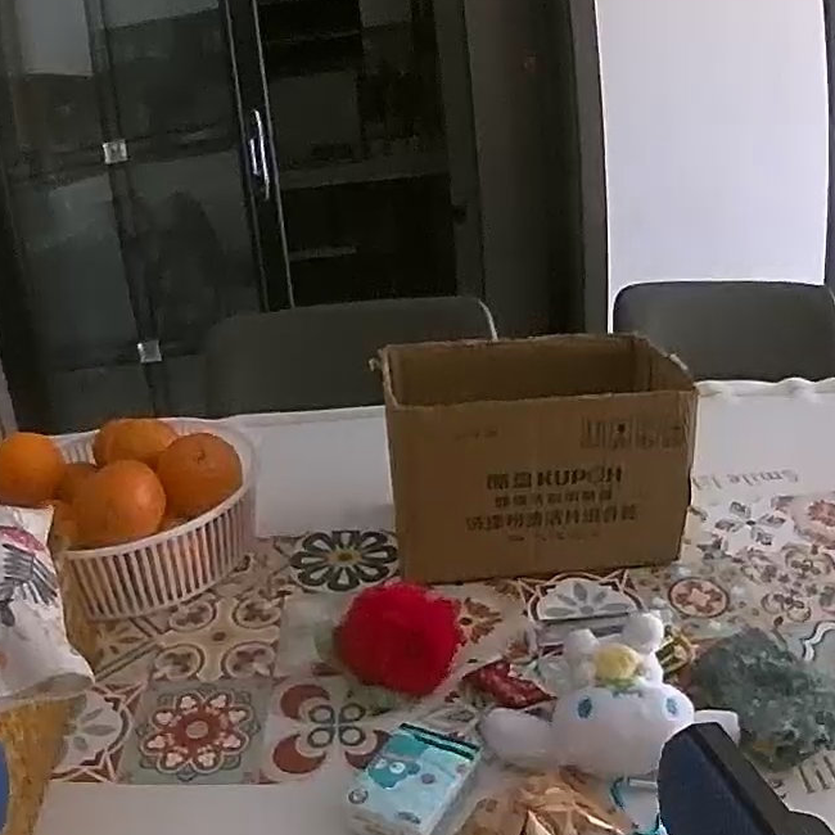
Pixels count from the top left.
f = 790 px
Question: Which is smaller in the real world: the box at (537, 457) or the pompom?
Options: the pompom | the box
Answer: the pompom

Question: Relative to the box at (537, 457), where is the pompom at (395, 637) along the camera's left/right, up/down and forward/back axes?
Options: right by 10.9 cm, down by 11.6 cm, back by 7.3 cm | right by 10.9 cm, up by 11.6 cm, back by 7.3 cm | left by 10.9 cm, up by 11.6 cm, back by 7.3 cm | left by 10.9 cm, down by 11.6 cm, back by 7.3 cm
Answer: left by 10.9 cm, down by 11.6 cm, back by 7.3 cm

